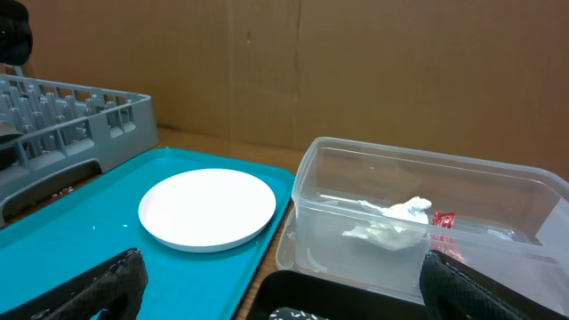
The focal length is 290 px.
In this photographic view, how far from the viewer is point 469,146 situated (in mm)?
545

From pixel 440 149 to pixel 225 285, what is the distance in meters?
0.478

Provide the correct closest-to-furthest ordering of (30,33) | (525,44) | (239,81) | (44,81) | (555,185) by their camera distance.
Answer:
(30,33) < (555,185) < (525,44) < (239,81) < (44,81)

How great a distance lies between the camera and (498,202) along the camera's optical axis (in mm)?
402

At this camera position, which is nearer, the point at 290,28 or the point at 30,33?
the point at 30,33

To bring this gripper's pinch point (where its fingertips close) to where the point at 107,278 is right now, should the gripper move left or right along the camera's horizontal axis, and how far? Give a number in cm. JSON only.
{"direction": "left", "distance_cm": 4.6}

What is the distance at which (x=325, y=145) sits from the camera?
1.398 ft

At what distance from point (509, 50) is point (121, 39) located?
30.81 inches

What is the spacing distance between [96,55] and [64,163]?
40.4 centimetres

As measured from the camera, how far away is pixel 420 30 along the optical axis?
49.2 centimetres

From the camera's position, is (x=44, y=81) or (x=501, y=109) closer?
(x=501, y=109)

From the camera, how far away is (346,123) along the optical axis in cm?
59.5

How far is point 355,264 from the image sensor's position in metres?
0.303

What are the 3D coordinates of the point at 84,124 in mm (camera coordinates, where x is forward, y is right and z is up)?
(468, -323, 57)

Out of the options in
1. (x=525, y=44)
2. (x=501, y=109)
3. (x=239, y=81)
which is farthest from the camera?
(x=239, y=81)

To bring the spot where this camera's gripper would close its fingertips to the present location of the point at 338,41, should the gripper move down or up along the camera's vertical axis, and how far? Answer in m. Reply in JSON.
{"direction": "up", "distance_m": 0.253}

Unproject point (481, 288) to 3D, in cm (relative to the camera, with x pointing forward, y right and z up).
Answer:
(6.7, 4.7, -3.1)

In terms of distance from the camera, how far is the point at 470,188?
40.9cm

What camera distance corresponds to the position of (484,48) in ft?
1.563

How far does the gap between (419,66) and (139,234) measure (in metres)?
0.524

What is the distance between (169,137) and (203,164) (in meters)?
0.182

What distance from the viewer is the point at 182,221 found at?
38.7cm

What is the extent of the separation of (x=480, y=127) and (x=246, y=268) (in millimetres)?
488

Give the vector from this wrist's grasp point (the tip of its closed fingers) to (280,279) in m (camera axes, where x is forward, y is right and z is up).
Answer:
(0.178, -0.001, -0.080)

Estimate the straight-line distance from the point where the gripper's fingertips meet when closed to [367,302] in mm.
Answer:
206

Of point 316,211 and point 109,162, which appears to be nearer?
point 316,211

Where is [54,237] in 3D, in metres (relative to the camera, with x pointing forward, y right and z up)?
(0.351, -0.280, -0.097)
